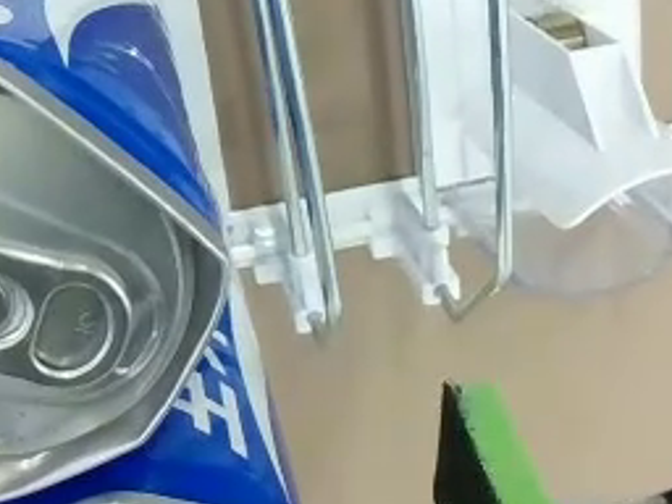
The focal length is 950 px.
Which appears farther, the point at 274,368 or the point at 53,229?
the point at 274,368

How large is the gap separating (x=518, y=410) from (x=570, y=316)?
0.120ft

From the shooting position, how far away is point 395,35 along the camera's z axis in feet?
0.78

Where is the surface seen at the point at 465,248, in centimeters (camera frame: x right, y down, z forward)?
(3.8, -0.1, 27.4)

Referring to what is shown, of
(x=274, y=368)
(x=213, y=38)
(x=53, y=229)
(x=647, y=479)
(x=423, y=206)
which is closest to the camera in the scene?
(x=53, y=229)

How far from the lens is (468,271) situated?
0.912ft

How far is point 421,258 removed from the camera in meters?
0.25

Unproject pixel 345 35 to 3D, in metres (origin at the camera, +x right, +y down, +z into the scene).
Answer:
(0.003, -0.054, 0.233)

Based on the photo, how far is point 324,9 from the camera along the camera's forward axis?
0.752ft

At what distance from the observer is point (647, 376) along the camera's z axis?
31.5 centimetres

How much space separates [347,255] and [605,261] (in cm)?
8.0

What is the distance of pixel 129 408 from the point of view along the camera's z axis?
10.3 centimetres

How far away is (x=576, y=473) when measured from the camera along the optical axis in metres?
0.33

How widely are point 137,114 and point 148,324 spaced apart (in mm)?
22

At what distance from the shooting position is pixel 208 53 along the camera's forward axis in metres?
0.23

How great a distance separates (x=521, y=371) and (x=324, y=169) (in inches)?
3.96

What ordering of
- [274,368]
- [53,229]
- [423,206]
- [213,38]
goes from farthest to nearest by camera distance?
[274,368] → [423,206] → [213,38] → [53,229]

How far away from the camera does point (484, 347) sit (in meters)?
0.29

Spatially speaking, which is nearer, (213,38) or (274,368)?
(213,38)

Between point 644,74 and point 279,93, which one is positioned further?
point 644,74

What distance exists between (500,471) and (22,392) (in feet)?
0.20

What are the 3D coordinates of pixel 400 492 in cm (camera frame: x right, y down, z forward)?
(2.3, 8.0, 31.2)
